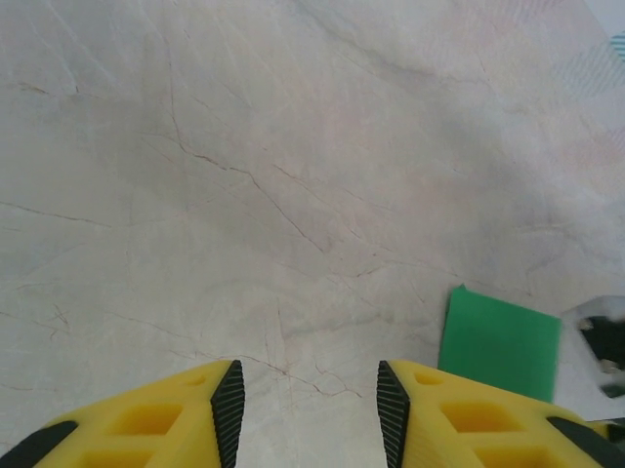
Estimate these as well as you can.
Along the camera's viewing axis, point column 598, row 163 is 43.6 cm out.
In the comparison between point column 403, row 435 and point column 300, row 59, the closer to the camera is point column 403, row 435.
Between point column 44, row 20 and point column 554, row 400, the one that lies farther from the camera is point column 554, row 400.
